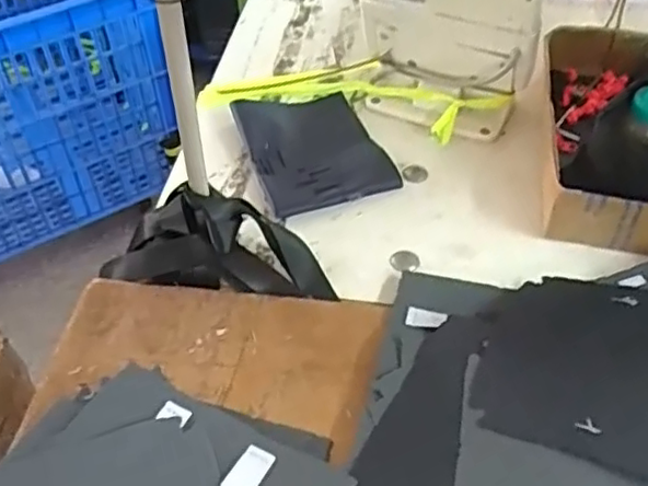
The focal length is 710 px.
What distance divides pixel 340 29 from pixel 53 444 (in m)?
0.599

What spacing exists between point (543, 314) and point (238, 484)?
0.251m

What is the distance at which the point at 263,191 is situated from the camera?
68.6cm

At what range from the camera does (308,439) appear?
1.637ft

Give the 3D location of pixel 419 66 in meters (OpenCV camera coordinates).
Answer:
(0.100, -0.185, 0.746)

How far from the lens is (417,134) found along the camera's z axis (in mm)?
737

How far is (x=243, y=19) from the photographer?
2.928ft

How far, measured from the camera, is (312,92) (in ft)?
2.574

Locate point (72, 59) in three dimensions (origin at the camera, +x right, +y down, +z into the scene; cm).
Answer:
(-50.9, -37.2, 142.7)

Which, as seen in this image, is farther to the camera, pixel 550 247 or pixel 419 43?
pixel 419 43

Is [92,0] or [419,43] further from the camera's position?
[92,0]

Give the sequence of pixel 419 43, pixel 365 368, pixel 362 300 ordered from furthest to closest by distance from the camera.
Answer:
pixel 419 43 > pixel 362 300 > pixel 365 368

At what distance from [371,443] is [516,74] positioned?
402 mm

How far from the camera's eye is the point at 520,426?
0.469 metres

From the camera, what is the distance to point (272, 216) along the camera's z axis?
65.6 cm

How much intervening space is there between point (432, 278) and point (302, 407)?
164 millimetres

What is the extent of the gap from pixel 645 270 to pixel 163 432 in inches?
15.53

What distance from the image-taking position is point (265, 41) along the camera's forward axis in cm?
88.0

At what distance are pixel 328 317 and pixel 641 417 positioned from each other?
0.238 meters

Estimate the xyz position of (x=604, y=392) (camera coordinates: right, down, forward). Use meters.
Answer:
(0.184, 0.098, 0.469)

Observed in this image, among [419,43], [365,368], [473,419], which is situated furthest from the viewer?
[419,43]

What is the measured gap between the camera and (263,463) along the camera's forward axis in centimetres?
46.7

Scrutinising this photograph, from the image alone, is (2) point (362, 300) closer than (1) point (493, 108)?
Yes
